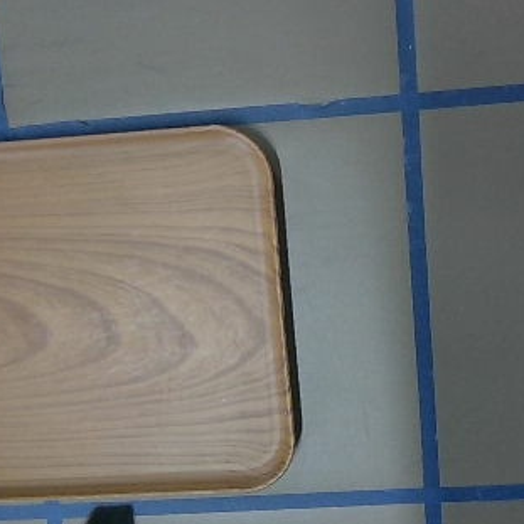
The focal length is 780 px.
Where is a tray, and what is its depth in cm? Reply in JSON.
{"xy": [31, 319], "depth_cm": 48.3}
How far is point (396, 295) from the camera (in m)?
0.466
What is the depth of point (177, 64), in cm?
45.4
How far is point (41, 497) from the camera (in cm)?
50.1
